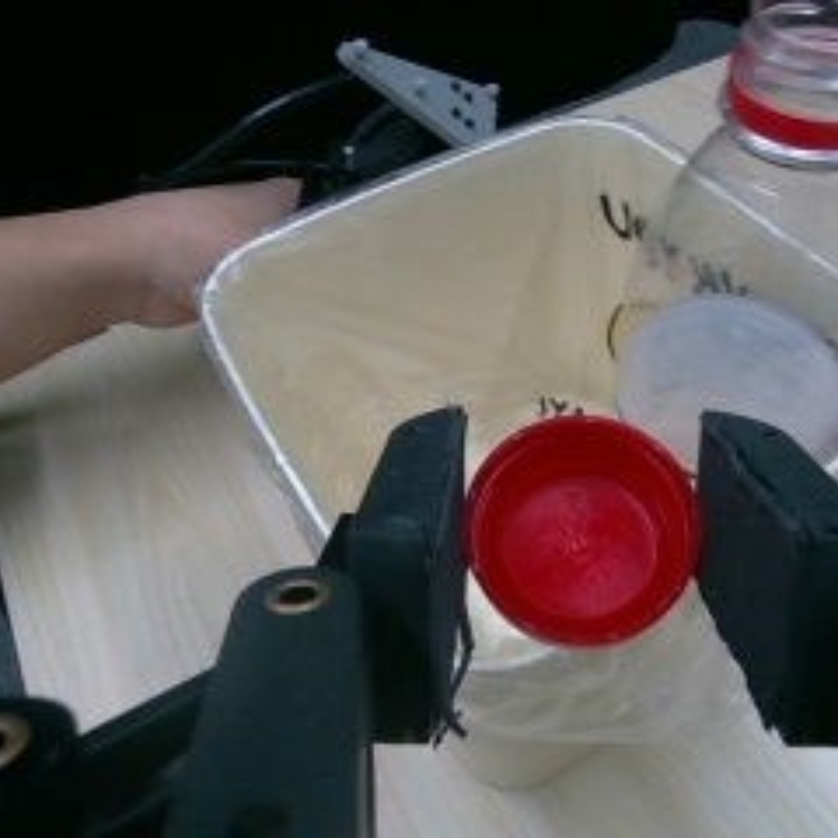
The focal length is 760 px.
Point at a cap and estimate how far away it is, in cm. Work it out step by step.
Pixel: (581, 528)
Opposite edges: (583, 413), (583, 647)
Size in the image = 647 - 413 = 234 px
Actual size ≈ 2.9 cm
Depth = focal length · actual size / size in the image = 760 · 2.9 / 234 = 9.4 cm
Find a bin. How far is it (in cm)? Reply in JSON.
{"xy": [354, 329], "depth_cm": 27.0}
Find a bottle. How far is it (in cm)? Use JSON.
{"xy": [797, 193], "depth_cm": 13.7}
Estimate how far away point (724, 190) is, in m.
0.146
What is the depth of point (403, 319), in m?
0.280
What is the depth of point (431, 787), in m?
0.266
